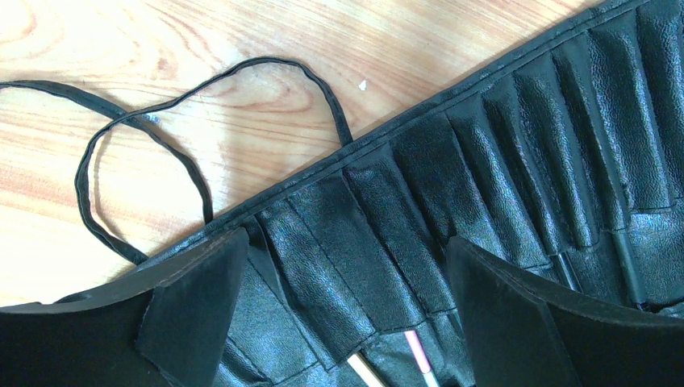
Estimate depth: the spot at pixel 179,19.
Approx. 122mm
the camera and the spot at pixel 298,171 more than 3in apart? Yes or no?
Yes
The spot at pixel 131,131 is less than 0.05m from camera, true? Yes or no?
No
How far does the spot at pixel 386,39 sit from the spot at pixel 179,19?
Approx. 74mm
